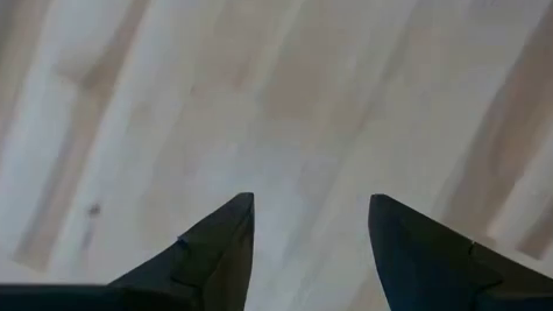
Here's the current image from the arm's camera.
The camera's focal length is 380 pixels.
Which is nearer to us in this shot, the spot at pixel (160, 121) or the spot at pixel (218, 308)?
Answer:
The spot at pixel (218, 308)
depth of the spot at pixel (525, 220)
Roughly is fine.
Answer:
253 mm
Depth estimate for the spot at pixel (186, 57), please. Roughly is fine.
Answer:
243 mm
